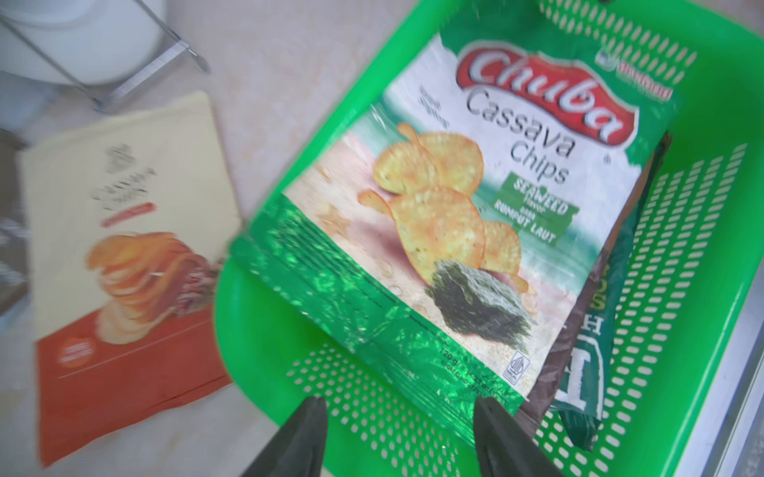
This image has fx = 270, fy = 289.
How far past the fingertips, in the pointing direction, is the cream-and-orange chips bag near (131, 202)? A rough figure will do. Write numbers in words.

eighteen centimetres

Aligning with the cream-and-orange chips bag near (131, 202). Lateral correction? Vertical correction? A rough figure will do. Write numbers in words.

left by twenty-five centimetres, then up by one centimetre

